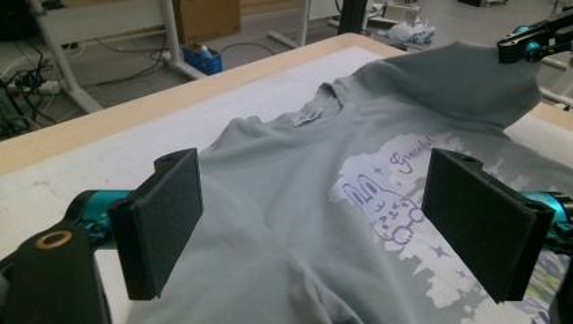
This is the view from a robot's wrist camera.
whether point [161, 70] is farther from the viewer than point [280, 267]
Write 1 for yes and 0 for no.
=> 1
whether point [426, 15] is farther from the viewer than point [149, 24]
Write 1 for yes and 0 for no.
=> 1
whether point [533, 300] is farther from the viewer than point [134, 166]
Write 1 for yes and 0 for no.
=> 0
Looking at this photo, what's the depth of point [310, 240]?
=> Approximately 243 mm.
Point [149, 24] is how far from point [161, 70]?
=> Approximately 297 mm.
